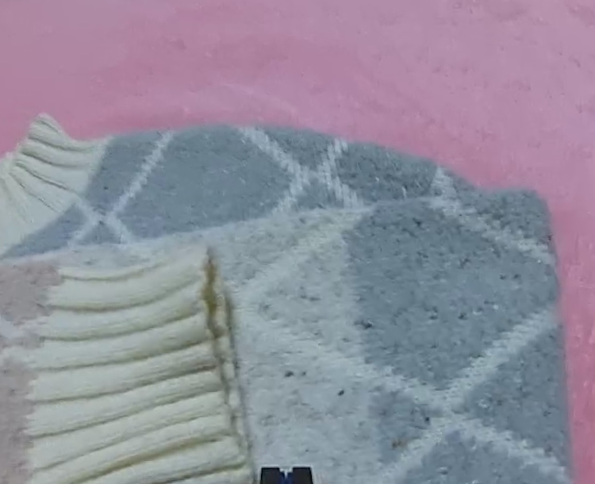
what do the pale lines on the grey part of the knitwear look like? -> they cross each other to make a diamond pattern.
I want to know how far pixel (336,239) is from the camera. Measure in meters. Round it. Answer in a sentence. -> From the viewpoint of this photo, pixel (336,239) is 0.16 m away.
what is distance of pixel (293,345) to the camera
Measure in meters. Round it. Answer in a sentence. -> Pixel (293,345) sits 0.14 m from the camera.
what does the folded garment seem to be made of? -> knitted yarn, maybe wool
Say whether the spot at (519,6) is located less than 0.2 m from the camera that shot this. Yes or no? -> no
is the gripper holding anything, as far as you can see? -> nothing that can be seen
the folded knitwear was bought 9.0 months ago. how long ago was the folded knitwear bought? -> 9.0 months ago
